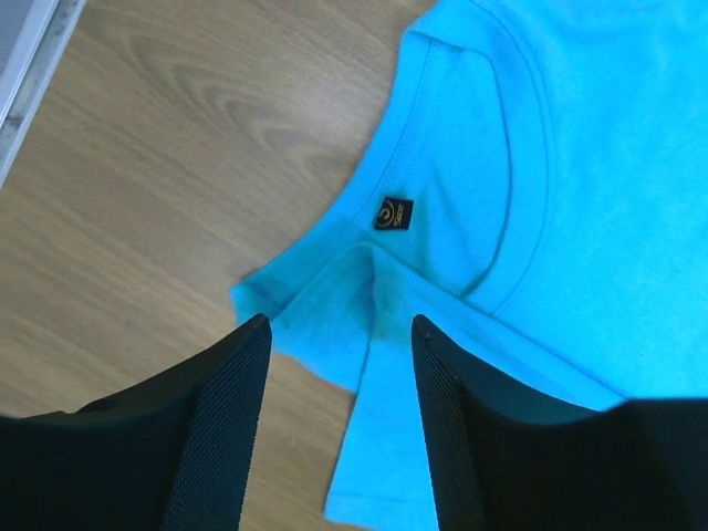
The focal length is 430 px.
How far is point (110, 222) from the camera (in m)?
0.218
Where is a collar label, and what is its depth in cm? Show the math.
Location: (393, 214)
Edge pixels: (378, 214), (412, 214)
Size in the image = 412 - 378 = 34 px
Physical size ~ 1.6 cm
Depth = focal length * physical size / size in the image = 430 * 1.6 / 34 = 20.2 cm
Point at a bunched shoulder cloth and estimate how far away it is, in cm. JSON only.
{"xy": [365, 292], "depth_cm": 21.9}
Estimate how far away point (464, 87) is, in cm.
19.5
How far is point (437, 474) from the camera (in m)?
0.104
